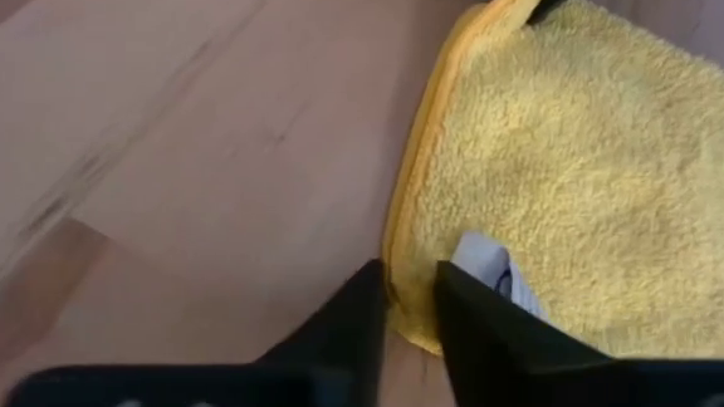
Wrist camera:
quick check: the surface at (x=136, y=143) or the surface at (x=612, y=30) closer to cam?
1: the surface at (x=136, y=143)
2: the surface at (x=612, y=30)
1

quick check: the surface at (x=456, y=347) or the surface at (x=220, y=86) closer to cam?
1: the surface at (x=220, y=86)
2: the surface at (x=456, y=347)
2

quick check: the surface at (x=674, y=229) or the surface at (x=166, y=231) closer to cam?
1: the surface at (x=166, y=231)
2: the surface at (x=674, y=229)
1

